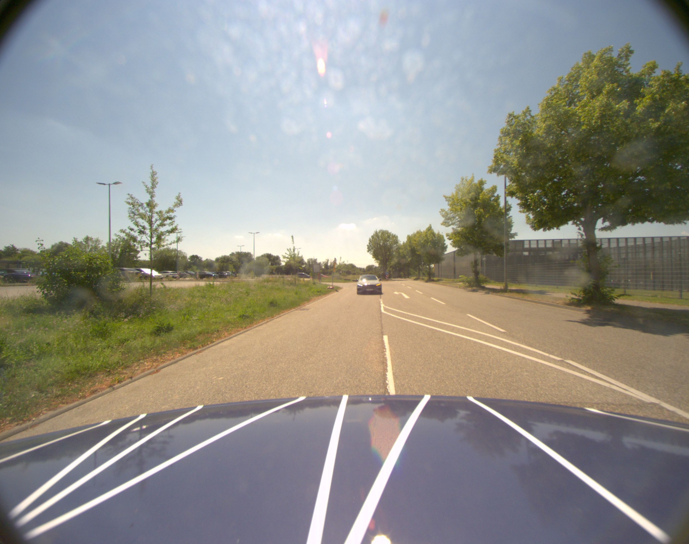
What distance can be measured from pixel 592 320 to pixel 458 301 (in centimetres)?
577

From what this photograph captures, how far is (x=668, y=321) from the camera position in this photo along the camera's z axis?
6.66 meters

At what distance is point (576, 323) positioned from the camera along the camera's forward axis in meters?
7.46

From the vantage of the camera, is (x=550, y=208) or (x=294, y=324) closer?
(x=294, y=324)

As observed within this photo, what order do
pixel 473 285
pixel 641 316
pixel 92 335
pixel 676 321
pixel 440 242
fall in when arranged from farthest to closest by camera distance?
pixel 440 242, pixel 473 285, pixel 641 316, pixel 676 321, pixel 92 335

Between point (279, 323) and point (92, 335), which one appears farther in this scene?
point (279, 323)

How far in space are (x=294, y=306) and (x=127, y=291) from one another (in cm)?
616

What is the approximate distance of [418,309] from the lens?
10730 millimetres

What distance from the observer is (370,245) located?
51833mm

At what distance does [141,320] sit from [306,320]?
4.69 m

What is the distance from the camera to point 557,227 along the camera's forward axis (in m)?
10.2

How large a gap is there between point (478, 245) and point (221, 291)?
18.3m

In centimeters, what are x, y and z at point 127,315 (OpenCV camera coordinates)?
(-606, 114, 671)

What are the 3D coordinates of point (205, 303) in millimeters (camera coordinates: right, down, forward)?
(-5514, 1131, 9538)

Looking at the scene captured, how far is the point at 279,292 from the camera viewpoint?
17332mm

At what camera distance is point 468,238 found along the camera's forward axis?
63.0ft

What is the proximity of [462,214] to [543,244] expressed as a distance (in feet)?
118

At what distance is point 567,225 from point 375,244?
138 ft

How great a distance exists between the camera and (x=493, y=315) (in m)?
8.85

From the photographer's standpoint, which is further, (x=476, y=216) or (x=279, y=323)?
(x=476, y=216)

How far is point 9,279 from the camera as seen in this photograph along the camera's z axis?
19.1 metres

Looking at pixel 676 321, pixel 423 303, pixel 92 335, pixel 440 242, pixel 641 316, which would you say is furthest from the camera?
pixel 440 242

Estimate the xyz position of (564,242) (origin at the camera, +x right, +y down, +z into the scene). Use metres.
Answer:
(38.44, -5.59, 42.49)
